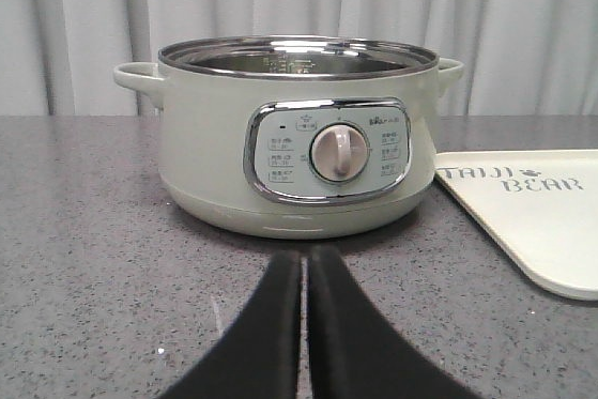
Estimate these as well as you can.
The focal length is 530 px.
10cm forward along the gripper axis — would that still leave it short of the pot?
yes
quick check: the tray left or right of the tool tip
right
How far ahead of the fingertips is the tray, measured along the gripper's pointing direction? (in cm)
It's 30.7cm.
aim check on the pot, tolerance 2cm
no
